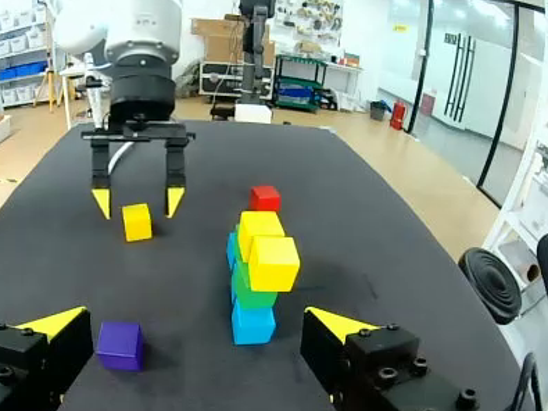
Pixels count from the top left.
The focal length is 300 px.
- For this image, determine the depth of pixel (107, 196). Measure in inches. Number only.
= 11.4
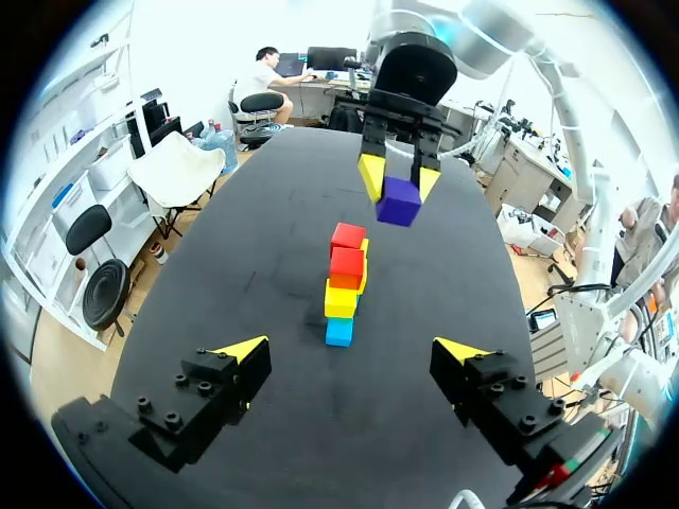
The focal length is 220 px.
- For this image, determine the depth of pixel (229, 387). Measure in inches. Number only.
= 2.4
